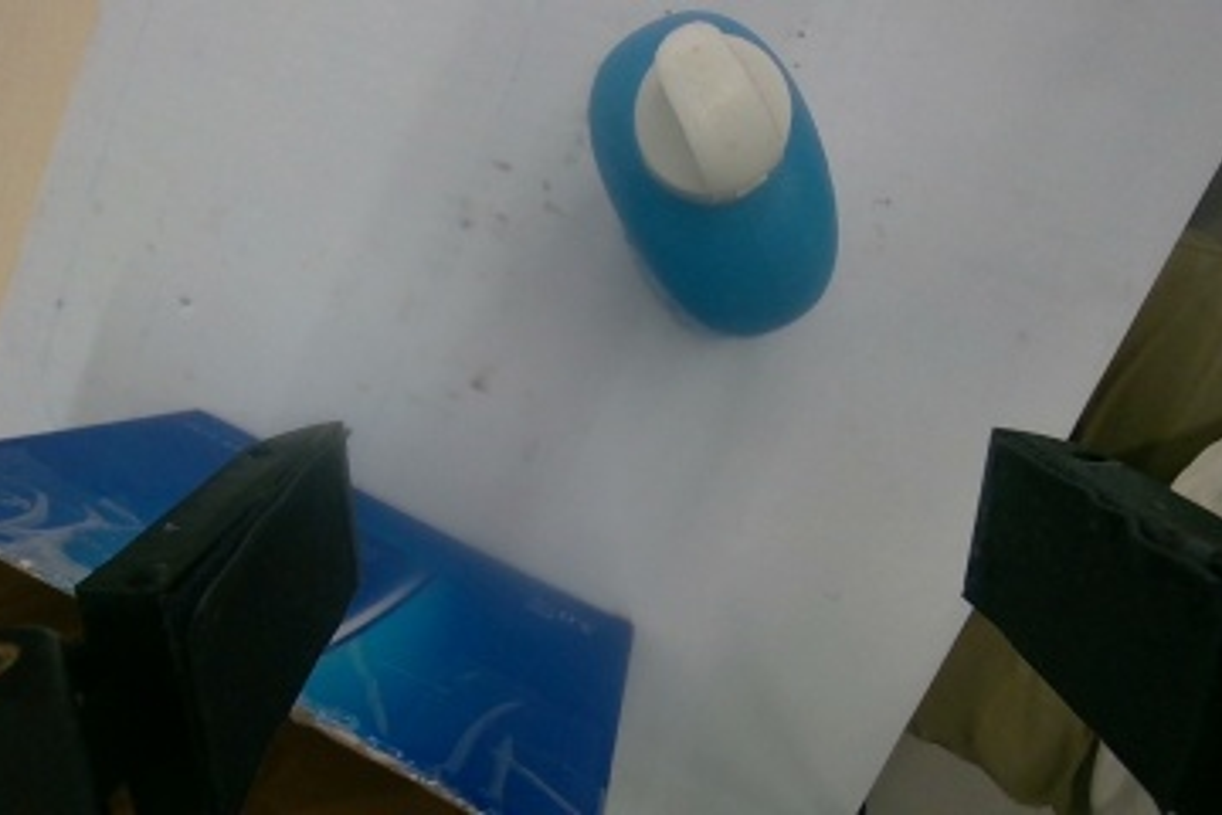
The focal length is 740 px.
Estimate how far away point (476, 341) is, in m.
0.355
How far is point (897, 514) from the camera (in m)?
0.344
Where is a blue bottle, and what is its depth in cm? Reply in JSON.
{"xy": [704, 130], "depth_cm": 14.5}
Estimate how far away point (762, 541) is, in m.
0.352
